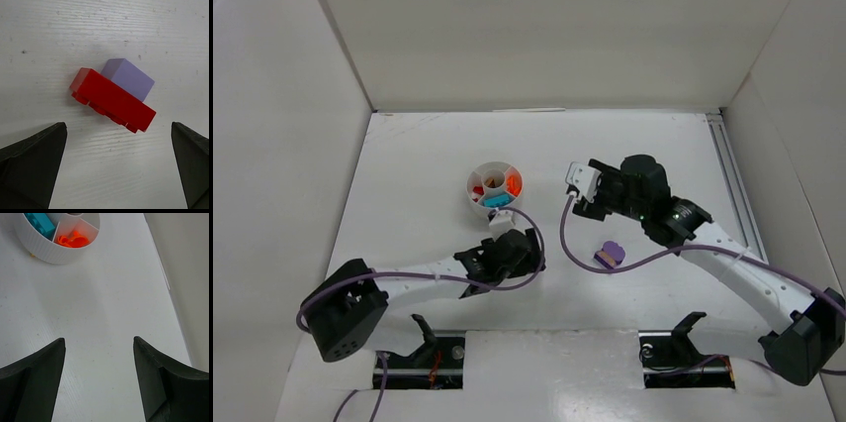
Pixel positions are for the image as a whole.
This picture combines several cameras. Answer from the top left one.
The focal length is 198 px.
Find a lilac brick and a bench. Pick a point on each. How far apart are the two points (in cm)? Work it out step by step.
Lilac brick: at (128, 77), depth ≈ 14.4 cm
Bench: at (38, 41), depth ≈ 14.2 cm
Offset across the image ≈ 7.0 cm
Depth offset = 14.4 - 14.2 = 0.2 cm
Straight-line distance = sqrt(offset across the image^2 + depth offset^2) = sqrt(7.0^2 + 0.2^2) = 7.0 cm
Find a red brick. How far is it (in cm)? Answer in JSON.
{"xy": [112, 100], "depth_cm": 13.8}
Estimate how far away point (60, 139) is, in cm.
13.8
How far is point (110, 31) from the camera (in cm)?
16.2
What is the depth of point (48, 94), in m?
0.152
